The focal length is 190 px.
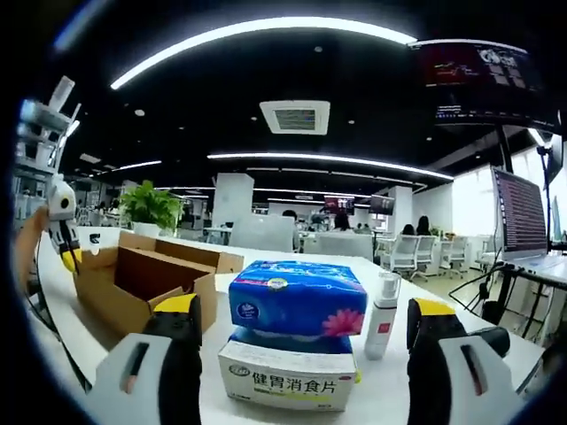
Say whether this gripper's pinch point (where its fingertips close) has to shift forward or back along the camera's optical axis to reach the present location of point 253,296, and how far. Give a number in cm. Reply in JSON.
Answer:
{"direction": "forward", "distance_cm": 3.4}

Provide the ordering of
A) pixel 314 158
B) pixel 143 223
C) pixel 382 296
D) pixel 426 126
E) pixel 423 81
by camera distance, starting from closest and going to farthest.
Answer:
pixel 382 296 < pixel 143 223 < pixel 423 81 < pixel 426 126 < pixel 314 158

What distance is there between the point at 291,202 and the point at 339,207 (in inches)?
62.92

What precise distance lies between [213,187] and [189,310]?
5.471 metres

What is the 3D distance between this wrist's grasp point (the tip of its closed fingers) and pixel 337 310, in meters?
0.049

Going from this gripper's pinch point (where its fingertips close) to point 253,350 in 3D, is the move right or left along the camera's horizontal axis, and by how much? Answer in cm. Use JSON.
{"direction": "left", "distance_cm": 5.0}

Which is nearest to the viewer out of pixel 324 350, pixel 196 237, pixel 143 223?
pixel 324 350

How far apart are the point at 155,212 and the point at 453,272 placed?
501.6 cm

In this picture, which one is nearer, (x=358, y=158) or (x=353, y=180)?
(x=358, y=158)

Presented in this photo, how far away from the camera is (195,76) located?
1616 millimetres

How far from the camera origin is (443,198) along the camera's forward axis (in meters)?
4.232

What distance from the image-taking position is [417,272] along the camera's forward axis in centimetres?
322.7

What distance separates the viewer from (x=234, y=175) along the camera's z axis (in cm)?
505.2

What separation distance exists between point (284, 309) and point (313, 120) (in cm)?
284.9

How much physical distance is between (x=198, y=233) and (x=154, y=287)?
205.09 inches

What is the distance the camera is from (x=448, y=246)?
3.010 m

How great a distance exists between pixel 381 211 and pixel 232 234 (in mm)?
3113

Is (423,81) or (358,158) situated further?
(358,158)

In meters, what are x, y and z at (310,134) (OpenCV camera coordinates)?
(0.199, -1.392, 2.969)

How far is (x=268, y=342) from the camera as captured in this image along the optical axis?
157 mm

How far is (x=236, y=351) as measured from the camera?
0.400ft

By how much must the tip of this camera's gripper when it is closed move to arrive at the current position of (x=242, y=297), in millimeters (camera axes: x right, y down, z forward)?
(-66, 24, 34)

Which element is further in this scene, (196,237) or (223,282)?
(196,237)

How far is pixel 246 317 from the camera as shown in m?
0.160

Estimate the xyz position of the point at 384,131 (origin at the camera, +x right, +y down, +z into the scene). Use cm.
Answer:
(156.2, -153.1, 288.6)

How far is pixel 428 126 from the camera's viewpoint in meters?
2.398

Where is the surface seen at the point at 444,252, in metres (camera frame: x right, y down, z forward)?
(3.142, 0.804, 3.074)
